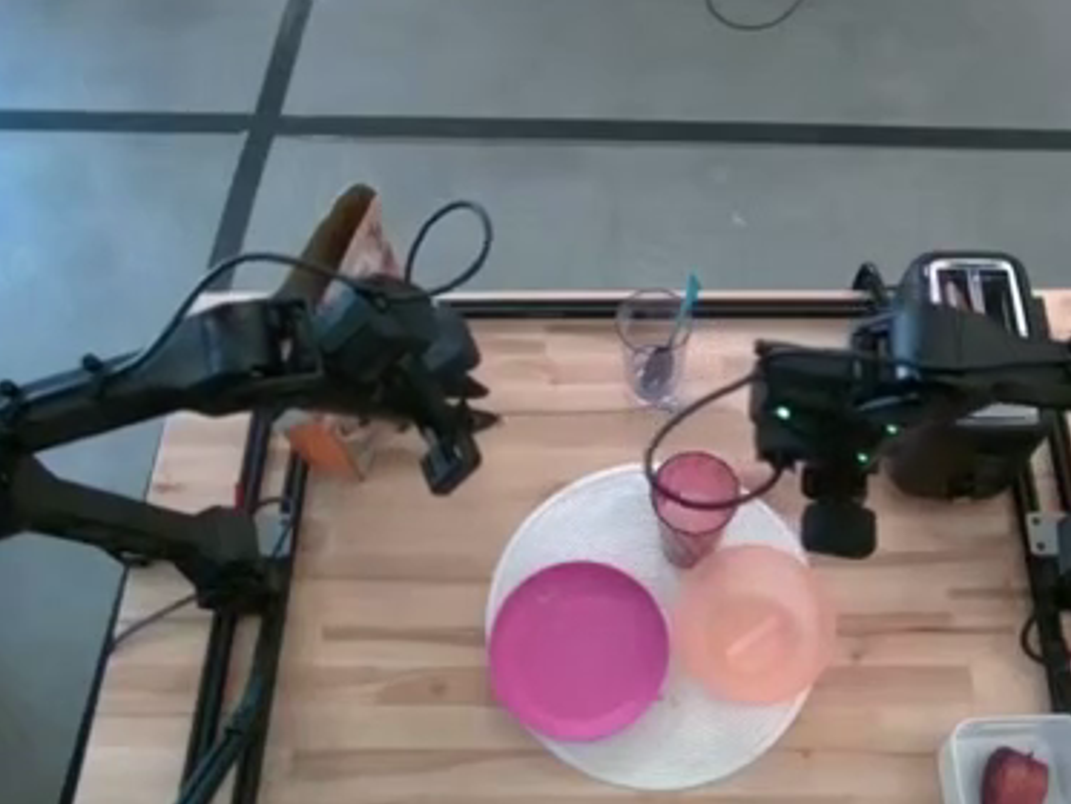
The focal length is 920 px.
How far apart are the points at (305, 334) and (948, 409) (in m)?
0.459
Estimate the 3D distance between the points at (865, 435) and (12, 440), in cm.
62.4
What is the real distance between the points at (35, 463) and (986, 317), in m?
0.746
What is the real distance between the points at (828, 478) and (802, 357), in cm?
15.6
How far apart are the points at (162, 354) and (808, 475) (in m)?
0.514
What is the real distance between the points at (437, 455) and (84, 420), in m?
0.253
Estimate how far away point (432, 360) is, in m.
0.738
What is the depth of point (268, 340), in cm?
65.9
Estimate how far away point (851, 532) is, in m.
0.743
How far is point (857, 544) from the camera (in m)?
0.745
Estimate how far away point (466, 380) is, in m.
0.842
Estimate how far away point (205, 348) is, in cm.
64.3
